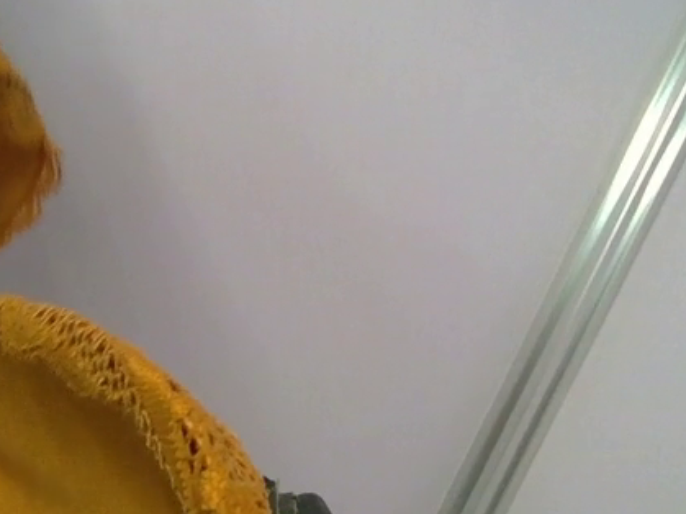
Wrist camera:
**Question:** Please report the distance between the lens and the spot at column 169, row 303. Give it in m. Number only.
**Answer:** 0.376

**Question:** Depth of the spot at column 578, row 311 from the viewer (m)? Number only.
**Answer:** 0.511

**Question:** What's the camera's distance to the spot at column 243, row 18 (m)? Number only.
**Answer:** 0.364

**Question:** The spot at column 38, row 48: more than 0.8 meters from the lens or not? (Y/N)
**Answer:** N

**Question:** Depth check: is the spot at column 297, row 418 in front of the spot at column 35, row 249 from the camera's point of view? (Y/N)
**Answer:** N

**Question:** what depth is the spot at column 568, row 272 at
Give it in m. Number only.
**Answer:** 0.517

